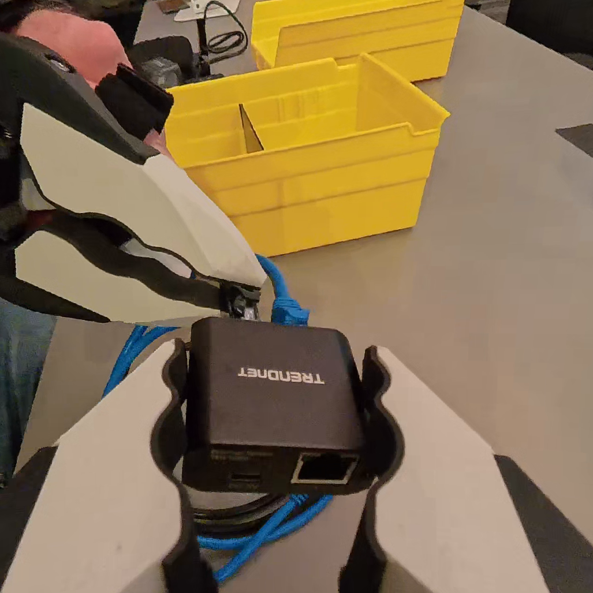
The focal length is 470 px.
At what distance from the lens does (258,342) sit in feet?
0.442

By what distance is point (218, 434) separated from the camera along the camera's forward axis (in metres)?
0.109

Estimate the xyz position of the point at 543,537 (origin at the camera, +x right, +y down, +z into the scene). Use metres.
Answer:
(0.039, 0.039, 0.069)

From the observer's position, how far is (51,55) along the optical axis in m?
0.161

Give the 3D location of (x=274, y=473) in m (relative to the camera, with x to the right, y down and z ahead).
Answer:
(-0.006, 0.049, 0.116)

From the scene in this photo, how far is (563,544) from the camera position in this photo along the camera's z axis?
68mm

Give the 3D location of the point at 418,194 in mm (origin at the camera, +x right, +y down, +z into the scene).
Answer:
(110, -82, 462)

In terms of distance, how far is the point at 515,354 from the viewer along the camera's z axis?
345mm

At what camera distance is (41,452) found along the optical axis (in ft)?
0.272

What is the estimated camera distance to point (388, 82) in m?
0.520

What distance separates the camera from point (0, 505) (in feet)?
0.228

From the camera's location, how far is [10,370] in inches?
14.95
